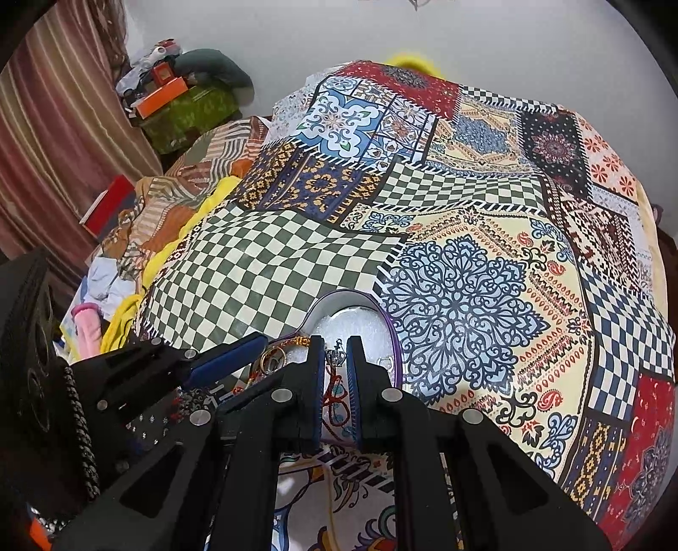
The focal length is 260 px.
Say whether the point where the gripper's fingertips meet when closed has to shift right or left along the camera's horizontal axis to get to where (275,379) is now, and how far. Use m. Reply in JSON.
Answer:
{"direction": "left", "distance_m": 0.027}

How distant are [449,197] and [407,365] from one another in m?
0.197

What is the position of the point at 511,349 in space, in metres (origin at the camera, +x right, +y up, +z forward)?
(0.120, -0.045, 0.139)

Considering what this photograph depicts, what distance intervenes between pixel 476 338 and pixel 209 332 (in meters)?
0.214

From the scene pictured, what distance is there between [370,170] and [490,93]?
419mm

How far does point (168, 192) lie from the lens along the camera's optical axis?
0.688 metres

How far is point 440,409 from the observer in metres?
0.141

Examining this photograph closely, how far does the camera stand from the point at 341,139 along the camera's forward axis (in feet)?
1.156

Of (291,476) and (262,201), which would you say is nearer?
(291,476)

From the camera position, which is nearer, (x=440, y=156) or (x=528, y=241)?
(x=528, y=241)

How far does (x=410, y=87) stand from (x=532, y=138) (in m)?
0.269

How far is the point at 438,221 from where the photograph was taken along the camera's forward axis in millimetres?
225

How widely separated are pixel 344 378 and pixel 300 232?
0.528ft

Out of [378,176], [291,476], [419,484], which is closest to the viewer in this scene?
[419,484]

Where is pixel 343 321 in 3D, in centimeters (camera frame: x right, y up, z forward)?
(0.9, -2.8, 17.7)

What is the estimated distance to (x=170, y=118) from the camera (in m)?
0.991

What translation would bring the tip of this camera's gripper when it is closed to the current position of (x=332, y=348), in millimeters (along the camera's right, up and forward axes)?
(0, -8, 39)

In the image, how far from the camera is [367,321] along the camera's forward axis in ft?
0.556

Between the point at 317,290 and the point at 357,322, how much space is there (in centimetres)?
5.6

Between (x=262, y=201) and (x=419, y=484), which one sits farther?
(x=262, y=201)

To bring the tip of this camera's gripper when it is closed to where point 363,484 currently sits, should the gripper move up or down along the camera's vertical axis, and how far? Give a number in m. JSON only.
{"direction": "down", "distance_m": 0.085}

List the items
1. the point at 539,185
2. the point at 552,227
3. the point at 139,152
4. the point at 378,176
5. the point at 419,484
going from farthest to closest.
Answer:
1. the point at 139,152
2. the point at 378,176
3. the point at 539,185
4. the point at 552,227
5. the point at 419,484

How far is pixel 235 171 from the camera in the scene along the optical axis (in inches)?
28.04

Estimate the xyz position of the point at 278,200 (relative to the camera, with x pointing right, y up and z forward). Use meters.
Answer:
(-0.067, 0.102, 0.320)

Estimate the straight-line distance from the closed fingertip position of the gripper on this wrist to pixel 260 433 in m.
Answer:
0.071

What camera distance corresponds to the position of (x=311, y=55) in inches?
36.84

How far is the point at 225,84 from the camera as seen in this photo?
1.117 meters
